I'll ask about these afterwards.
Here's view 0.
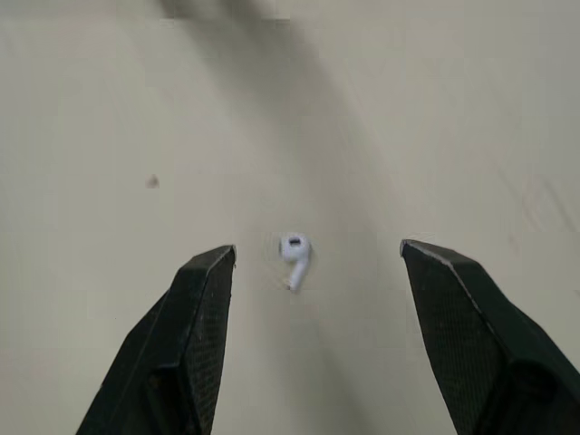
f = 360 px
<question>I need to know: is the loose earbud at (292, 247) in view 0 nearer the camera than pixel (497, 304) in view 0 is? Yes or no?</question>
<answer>no</answer>
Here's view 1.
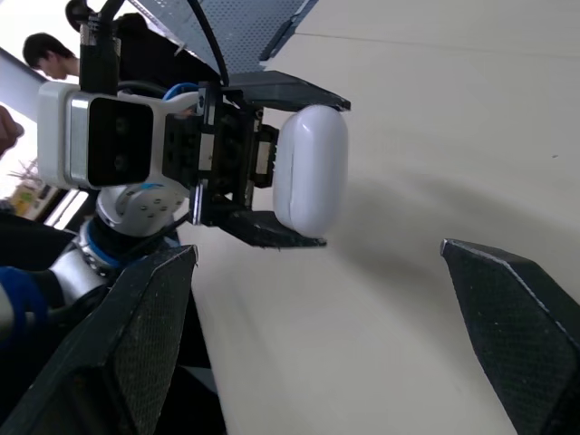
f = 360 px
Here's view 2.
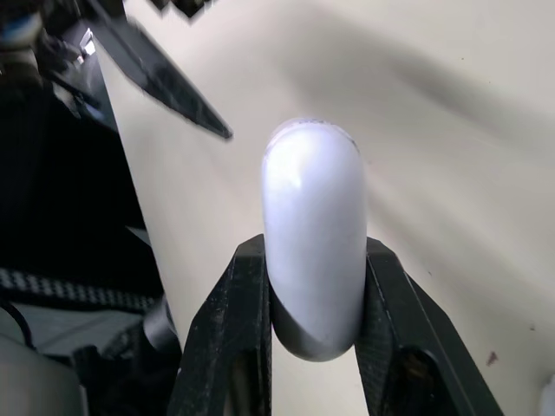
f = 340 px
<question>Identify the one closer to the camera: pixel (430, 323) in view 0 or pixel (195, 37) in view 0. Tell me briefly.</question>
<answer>Pixel (430, 323) in view 0, it seems.</answer>
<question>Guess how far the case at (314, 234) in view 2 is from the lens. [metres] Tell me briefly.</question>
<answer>I'd estimate 0.061 m.</answer>
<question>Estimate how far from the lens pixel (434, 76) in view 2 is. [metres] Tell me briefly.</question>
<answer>0.229 m, roughly.</answer>
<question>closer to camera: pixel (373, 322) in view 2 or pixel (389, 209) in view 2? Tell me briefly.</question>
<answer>Pixel (373, 322) in view 2, I think.</answer>
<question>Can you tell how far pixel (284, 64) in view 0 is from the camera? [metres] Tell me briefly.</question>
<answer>0.229 m or so.</answer>
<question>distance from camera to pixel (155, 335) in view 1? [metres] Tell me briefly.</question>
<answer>It's roughly 0.071 m from the lens.</answer>
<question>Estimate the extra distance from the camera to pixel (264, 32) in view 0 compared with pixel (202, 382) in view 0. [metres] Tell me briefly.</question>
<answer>Depth difference is 0.163 m.</answer>
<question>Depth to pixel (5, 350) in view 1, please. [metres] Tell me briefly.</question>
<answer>0.306 m, roughly.</answer>
